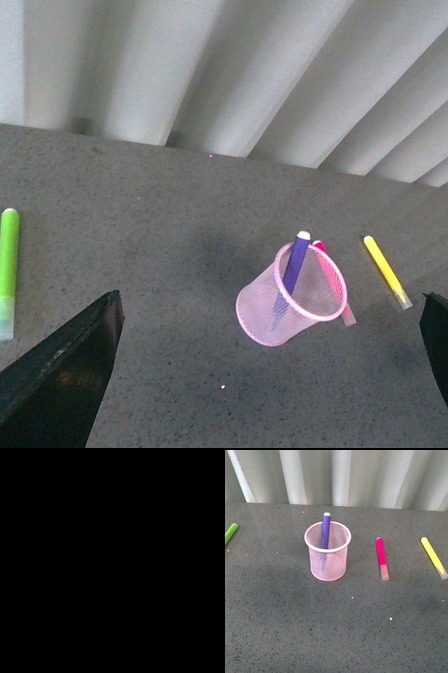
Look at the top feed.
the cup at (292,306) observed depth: 34.8 centimeters
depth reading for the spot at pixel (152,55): 42.5 centimeters
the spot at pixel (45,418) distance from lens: 6.7 centimeters
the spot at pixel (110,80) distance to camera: 45.7 centimeters
